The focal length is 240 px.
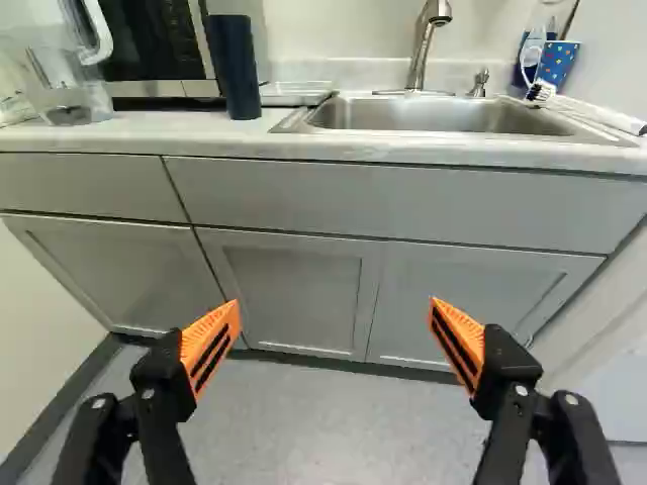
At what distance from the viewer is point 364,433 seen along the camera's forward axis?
69.6 cm

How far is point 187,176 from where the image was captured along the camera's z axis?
0.455 metres

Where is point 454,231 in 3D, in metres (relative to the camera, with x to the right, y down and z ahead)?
(0.230, -0.038, 0.449)

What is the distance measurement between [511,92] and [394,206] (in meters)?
0.665

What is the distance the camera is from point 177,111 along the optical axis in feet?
1.782

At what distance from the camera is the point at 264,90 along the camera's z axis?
2.344ft

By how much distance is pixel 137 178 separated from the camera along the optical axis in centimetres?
47.1

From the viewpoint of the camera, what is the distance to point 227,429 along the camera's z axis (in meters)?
0.699

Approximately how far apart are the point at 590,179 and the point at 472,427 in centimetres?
73.4

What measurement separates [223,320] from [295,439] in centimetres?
73.4

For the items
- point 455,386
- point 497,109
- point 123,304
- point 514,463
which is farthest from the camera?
point 455,386

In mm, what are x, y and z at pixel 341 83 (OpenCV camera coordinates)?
(28, -562, 788)

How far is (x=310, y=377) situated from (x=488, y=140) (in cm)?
81.8

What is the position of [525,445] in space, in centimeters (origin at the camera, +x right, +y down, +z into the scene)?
(6.9, 7.0, 8.2)

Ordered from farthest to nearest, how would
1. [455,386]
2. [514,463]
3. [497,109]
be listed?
1. [455,386]
2. [497,109]
3. [514,463]

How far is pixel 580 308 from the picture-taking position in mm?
517

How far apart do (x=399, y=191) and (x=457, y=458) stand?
764mm

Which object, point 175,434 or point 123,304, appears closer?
point 175,434

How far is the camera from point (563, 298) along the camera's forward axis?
1.678 feet

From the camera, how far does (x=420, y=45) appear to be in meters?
0.623

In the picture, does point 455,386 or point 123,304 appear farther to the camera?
point 455,386

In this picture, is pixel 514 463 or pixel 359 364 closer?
pixel 514 463

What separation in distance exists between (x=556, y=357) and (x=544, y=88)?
2.110 ft
